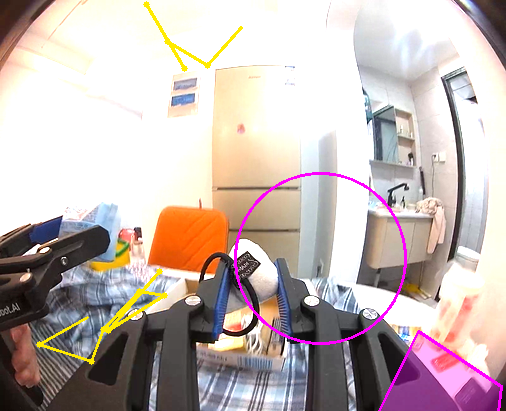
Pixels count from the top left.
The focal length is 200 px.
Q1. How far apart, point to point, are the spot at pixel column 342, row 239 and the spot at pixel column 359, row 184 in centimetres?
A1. ~38.0 centimeters

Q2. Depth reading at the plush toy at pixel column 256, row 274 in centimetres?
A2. Maybe 10.1 centimeters.

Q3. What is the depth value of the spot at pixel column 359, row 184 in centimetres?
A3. 112.5 centimeters.

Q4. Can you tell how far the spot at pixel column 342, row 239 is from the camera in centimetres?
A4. It's 118.6 centimeters away.

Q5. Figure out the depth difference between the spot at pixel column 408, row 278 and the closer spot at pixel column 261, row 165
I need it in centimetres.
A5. 47.0 centimeters behind.

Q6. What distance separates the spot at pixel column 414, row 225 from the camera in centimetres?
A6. Estimated at 110.7 centimeters.

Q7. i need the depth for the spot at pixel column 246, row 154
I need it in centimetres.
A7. The spot at pixel column 246, row 154 sits about 108.0 centimeters away.

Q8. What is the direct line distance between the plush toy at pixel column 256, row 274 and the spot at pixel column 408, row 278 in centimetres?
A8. Looks like 237.0 centimeters.

